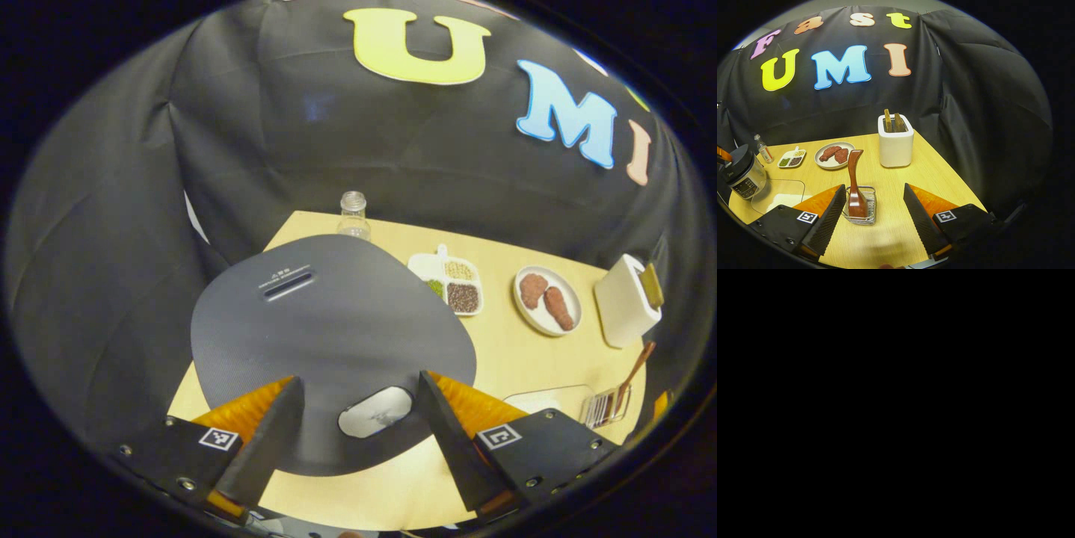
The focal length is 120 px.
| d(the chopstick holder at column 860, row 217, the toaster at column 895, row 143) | 10.6 inches |
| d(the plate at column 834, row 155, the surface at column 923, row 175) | 16.0 inches |
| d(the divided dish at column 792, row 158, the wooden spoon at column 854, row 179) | 18.2 inches |
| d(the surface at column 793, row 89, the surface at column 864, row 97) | 18.7 inches |
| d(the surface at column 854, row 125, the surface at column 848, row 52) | 21.8 inches |
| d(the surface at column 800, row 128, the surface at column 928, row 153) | 30.5 inches |
